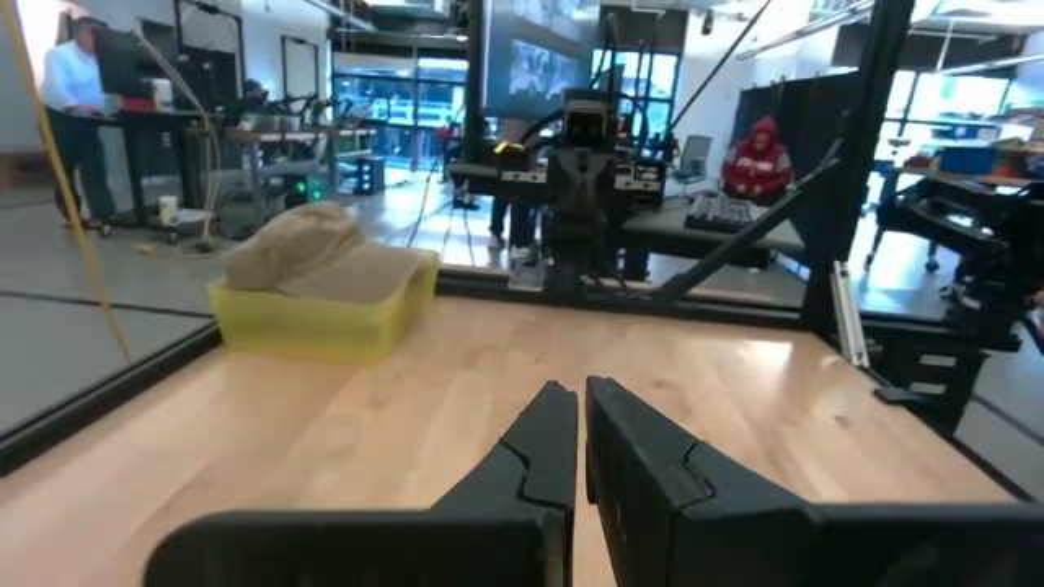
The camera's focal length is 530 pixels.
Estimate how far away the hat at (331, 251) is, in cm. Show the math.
True size ≈ 18.8 cm
Edges: (244, 241), (421, 263)
Apparent size = √((421 − 244)² + (263 − 241)²) = 178 px
Distance = focal length × true size / apparent size = 530 × 18.8 / 178 = 56.0 cm
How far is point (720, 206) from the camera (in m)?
1.236
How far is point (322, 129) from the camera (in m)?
4.835
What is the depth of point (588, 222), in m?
0.725
